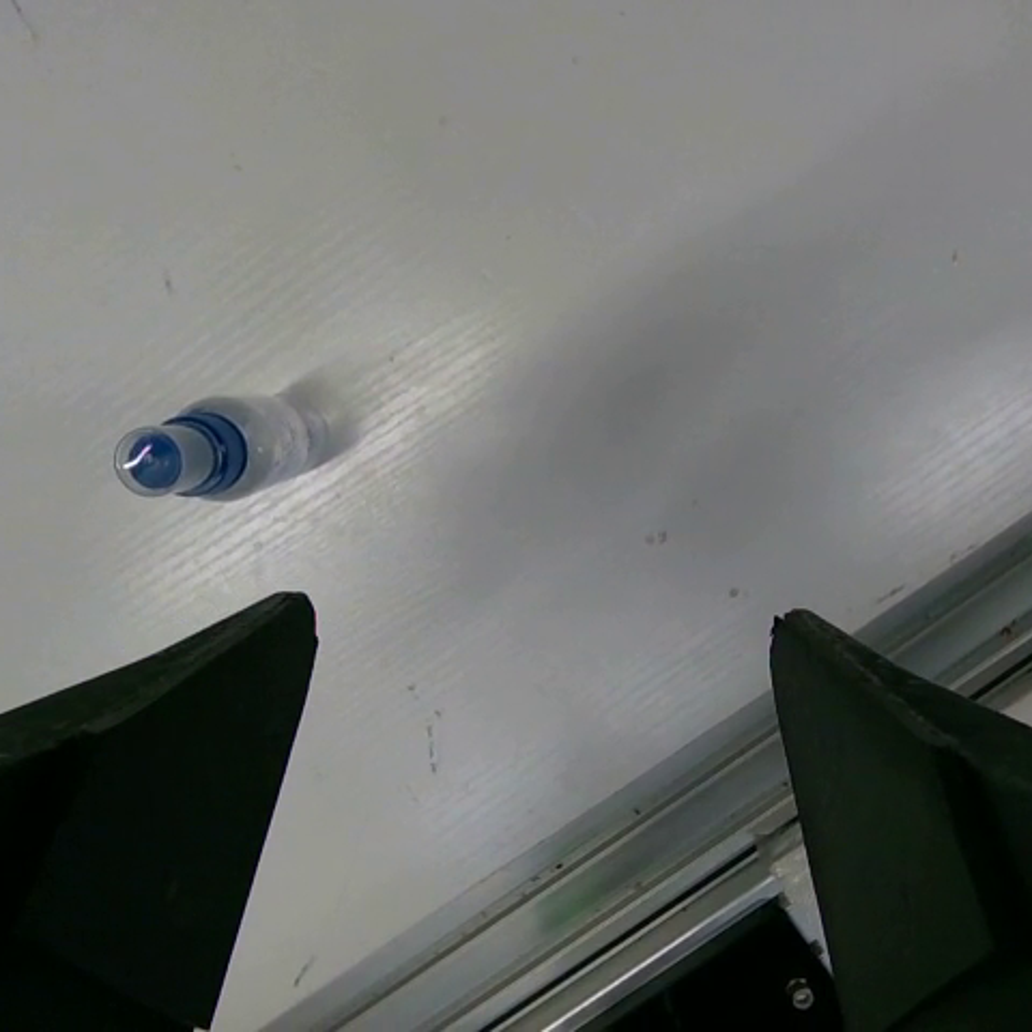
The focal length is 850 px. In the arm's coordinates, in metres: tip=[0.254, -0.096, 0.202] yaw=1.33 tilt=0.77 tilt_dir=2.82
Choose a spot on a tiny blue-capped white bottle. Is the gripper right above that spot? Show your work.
Tiny blue-capped white bottle: pixel (224, 450)
Where the gripper would land: (523, 511)
Error right in the picture ≈ -0.082 m
Error up in the picture ≈ 0.027 m
Picture right, in the arm's axes = (cos(yaw), sin(yaw)) = (cos(1.33), sin(1.33)) = (0.238, 0.971)
Picture up, in the arm's axes = (-sin(yaw), cos(yaw)) = (-0.971, 0.238)
Move = error right × picture right + error up × picture up = -0.082 × (0.238, 0.971) + 0.027 × (-0.971, 0.238) = (-0.046, -0.073) m
Target = tip + move = (0.254, -0.096) + (-0.046, -0.073) = (0.208, -0.169) m
Distance to move = √((-0.046)² + (-0.073)²) = 0.086 m
Lined up (within 0.02 m)? 0.086 ≥ 0.02, so no
